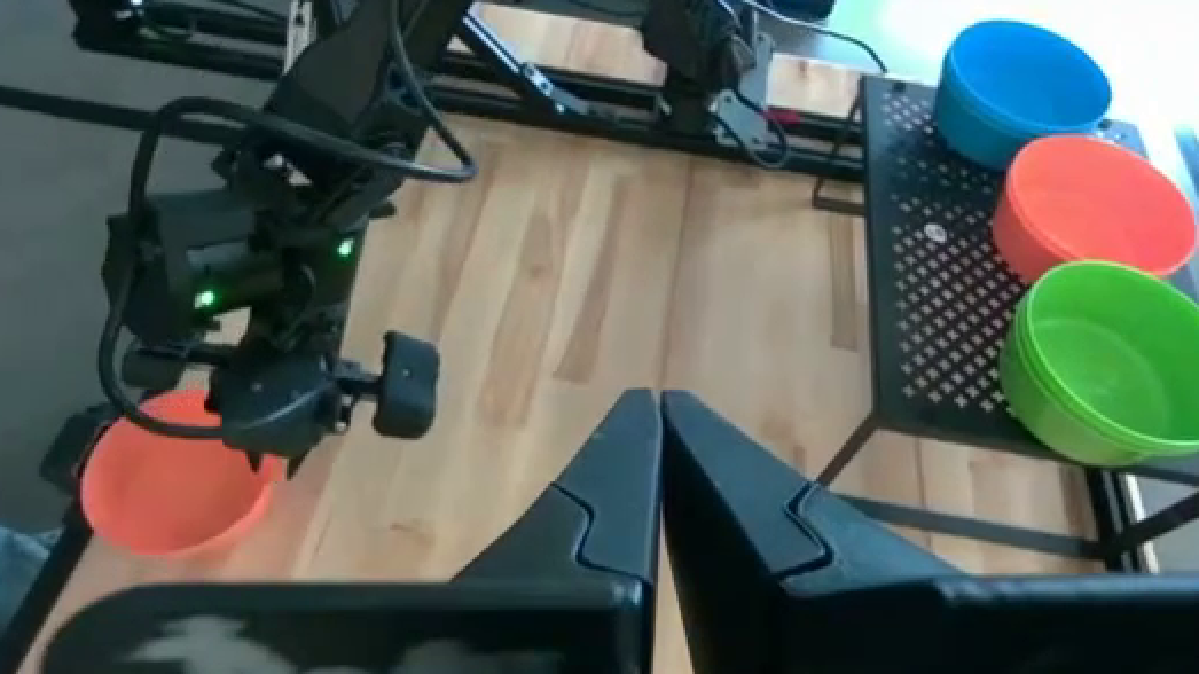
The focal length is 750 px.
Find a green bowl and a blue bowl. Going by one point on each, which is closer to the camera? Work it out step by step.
Green bowl: at (1129, 351), depth ≈ 46.1 cm
Blue bowl: at (1023, 85), depth ≈ 57.6 cm
Comparison: 46.1 < 57.6
Closer to the camera: green bowl
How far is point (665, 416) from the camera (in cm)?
9.6
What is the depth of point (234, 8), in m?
0.84
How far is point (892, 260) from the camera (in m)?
0.51
